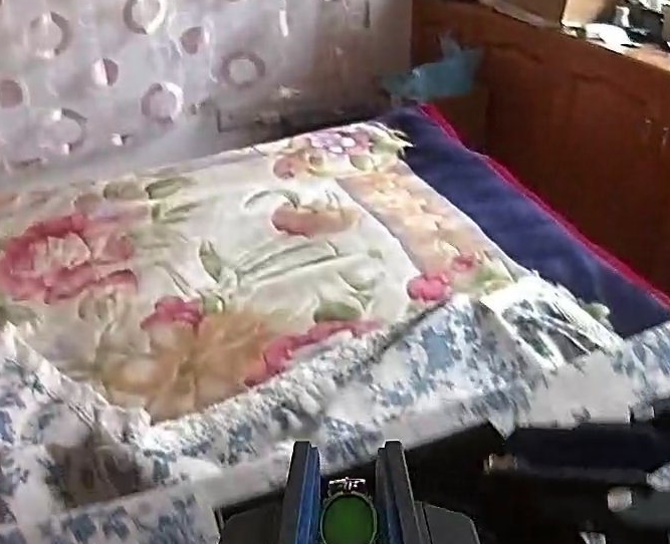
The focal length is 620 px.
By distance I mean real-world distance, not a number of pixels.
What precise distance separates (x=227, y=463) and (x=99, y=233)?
622mm

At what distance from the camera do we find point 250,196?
1214mm

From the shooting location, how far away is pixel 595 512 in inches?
6.15

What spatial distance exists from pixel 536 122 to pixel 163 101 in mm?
1198

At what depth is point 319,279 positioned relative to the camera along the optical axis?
965mm

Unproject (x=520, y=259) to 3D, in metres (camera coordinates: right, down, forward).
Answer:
(0.316, -0.023, 1.023)

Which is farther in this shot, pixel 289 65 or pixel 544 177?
pixel 289 65

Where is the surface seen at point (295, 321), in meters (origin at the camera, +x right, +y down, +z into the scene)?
(-0.055, 0.070, 0.868)

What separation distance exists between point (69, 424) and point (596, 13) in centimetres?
169.0

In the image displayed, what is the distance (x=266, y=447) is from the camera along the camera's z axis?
0.67 m

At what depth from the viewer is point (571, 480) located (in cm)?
16.7

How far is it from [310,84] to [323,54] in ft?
0.39

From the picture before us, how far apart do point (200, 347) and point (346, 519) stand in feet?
2.38

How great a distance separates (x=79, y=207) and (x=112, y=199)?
6.9cm

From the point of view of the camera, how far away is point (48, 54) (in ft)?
5.59

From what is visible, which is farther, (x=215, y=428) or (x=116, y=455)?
(x=215, y=428)

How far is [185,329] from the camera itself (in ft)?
2.80

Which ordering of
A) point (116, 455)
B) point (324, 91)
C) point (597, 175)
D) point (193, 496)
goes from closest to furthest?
point (193, 496) < point (116, 455) < point (597, 175) < point (324, 91)

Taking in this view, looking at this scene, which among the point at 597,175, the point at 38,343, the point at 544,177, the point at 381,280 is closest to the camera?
the point at 38,343

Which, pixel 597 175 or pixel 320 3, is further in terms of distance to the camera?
pixel 320 3

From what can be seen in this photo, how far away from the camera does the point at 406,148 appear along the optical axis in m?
1.39

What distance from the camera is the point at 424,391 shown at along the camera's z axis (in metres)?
0.65

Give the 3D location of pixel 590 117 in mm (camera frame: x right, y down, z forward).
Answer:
(695, -430, 1559)
